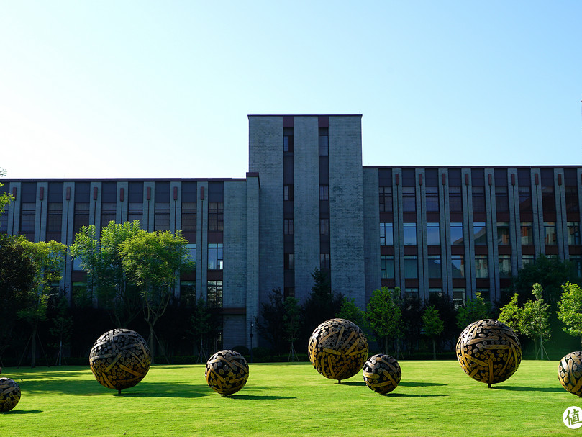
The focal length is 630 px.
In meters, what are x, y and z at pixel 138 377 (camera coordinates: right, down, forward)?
(-4.90, 5.11, 20.45)

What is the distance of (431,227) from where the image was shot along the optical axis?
70244 millimetres

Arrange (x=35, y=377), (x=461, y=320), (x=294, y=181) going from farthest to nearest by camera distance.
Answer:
(x=294, y=181), (x=461, y=320), (x=35, y=377)

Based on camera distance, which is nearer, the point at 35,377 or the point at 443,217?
the point at 35,377

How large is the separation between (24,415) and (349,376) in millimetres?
11445

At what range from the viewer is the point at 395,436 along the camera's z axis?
11937mm

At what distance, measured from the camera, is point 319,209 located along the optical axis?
69475 millimetres

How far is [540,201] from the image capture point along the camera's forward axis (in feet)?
229

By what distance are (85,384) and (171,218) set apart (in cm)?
4067

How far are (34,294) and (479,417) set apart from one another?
45535mm

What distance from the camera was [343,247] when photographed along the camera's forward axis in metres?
68.2

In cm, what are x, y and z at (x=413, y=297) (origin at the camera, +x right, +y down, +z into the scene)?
(1216, 787, 6299)

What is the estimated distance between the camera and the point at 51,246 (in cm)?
5650

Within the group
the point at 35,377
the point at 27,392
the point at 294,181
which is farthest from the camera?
the point at 294,181

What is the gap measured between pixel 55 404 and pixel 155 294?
127ft

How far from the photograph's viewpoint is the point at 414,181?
70.9 meters

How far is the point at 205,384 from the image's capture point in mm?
26078

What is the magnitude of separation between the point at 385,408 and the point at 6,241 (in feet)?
80.4

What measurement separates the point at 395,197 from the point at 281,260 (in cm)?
1459

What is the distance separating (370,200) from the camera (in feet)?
233

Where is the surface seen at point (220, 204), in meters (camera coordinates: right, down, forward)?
(-7.53, -1.54, 67.88)

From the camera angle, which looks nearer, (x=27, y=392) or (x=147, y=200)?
(x=27, y=392)
